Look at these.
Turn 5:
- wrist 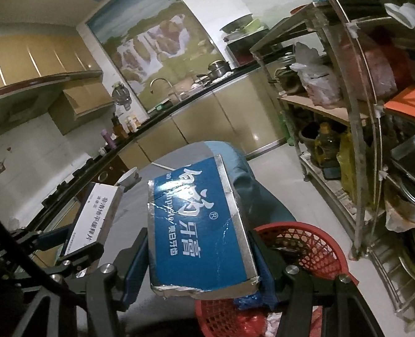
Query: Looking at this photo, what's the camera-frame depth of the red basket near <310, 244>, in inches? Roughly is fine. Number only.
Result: 11
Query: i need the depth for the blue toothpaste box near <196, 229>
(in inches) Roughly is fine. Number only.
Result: 4
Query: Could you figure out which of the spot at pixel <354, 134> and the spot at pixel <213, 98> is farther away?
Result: spot at pixel <213, 98>
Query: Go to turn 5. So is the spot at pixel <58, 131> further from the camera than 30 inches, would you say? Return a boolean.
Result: true
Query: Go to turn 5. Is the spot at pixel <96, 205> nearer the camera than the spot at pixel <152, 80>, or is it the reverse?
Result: spot at pixel <96, 205>
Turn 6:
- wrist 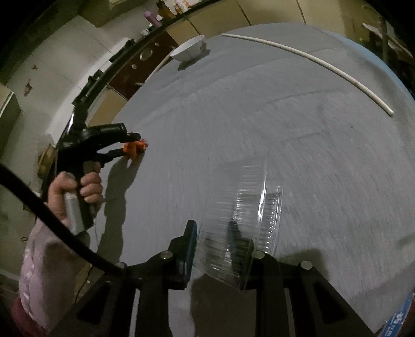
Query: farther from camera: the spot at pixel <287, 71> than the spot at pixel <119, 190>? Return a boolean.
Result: false
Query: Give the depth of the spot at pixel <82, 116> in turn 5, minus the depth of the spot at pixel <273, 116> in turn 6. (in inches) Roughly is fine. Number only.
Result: 54
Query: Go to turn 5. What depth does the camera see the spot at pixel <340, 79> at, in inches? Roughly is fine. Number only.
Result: 13
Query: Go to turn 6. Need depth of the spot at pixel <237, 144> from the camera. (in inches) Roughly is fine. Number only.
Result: 7
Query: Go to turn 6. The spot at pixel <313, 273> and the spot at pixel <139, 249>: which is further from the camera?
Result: spot at pixel <139, 249>
